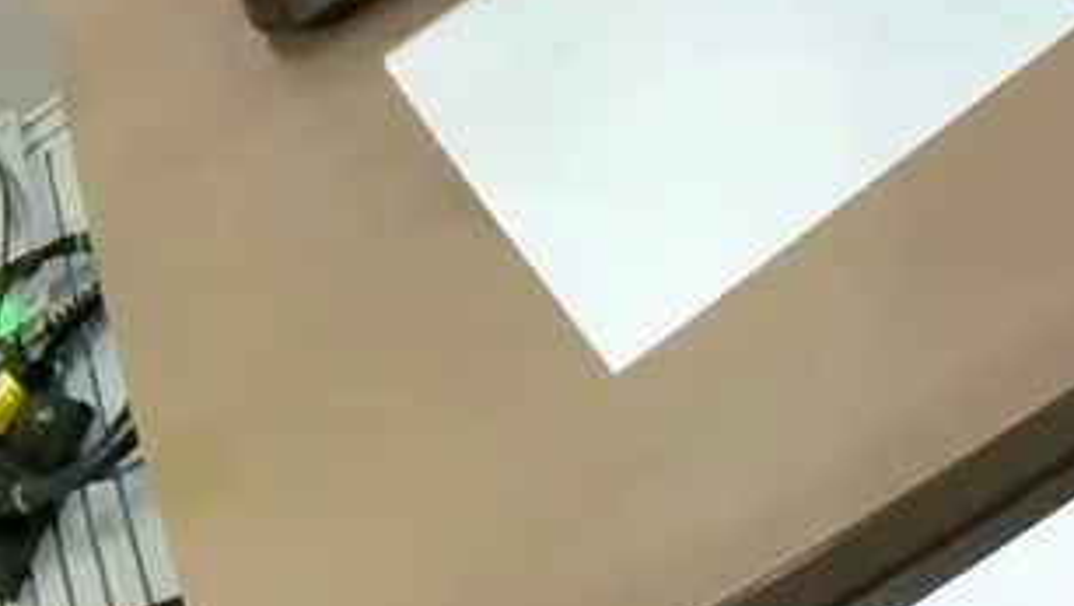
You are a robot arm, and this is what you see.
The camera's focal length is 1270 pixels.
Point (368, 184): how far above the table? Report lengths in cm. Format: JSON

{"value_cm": 0.0}

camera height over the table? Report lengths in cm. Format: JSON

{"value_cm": 48.4}

